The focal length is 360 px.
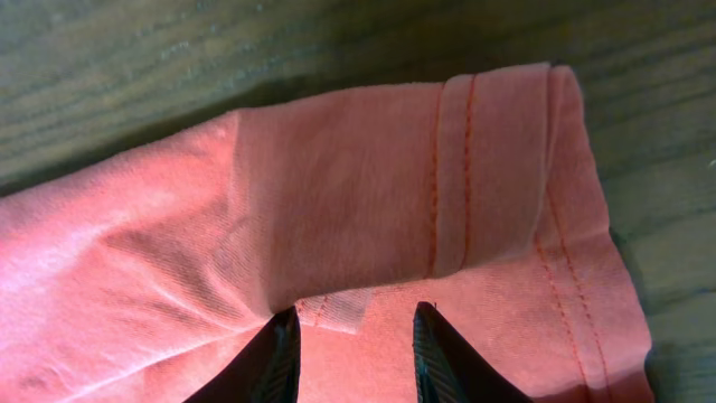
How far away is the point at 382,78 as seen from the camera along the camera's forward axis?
9.1 centimetres

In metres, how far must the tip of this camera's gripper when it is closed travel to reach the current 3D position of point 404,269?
0.022

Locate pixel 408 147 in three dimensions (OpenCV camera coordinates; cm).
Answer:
(1.3, -1.2, 8.5)

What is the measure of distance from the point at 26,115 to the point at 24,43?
2.2cm

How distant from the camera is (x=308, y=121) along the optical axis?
0.089m

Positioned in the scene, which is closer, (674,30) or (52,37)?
(674,30)

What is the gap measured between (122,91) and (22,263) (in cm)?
7.1

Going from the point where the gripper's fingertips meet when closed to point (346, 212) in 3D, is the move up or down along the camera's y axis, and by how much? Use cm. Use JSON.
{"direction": "up", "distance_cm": 3.2}

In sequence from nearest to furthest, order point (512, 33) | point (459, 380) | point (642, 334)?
point (459, 380) < point (512, 33) < point (642, 334)

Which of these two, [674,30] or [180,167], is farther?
[180,167]

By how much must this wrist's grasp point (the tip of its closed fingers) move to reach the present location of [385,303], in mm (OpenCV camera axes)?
(10, -2, 21)

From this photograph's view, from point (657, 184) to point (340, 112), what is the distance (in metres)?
0.082

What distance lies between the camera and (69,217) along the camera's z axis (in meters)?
0.110

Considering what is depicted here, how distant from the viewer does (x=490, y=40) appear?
0.084 metres

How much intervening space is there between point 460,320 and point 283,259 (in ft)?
0.194

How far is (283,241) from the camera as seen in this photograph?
95mm

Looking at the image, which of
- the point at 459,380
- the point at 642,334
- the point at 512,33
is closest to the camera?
the point at 459,380

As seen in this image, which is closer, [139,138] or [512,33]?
[512,33]

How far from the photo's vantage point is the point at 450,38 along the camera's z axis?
85 mm

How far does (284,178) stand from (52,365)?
0.133 meters

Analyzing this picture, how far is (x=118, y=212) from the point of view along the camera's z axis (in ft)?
0.356

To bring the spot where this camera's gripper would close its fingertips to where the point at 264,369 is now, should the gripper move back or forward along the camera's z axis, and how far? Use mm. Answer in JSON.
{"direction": "back", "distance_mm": 28}

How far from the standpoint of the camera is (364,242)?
0.090 meters

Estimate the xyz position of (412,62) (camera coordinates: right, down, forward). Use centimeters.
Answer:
(1.4, -3.4, 8.8)

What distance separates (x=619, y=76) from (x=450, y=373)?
7.6 centimetres

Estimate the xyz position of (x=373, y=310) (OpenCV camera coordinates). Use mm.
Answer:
(6, 36, 118)

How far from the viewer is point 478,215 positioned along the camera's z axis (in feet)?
0.284
